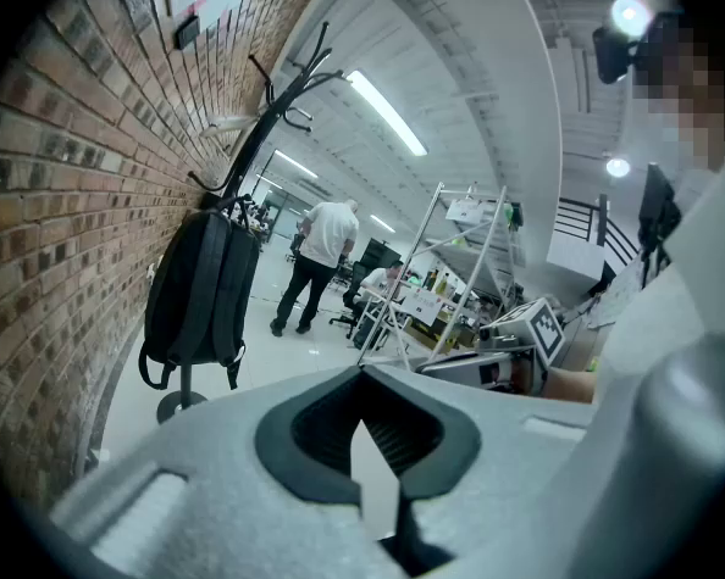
Query: The spot at pixel (258, 352) and the spot at pixel (320, 243): how much farther off is the second one?
Result: The spot at pixel (320, 243) is farther by 0.29 meters.
Query: Can you measure the spot at pixel (393, 167) to the spot at pixel (463, 160)?
Result: They're about 1.19 meters apart.
Query: Tell me if the spot at pixel (448, 160) is nearer to the camera than 4 meters.
Result: Yes
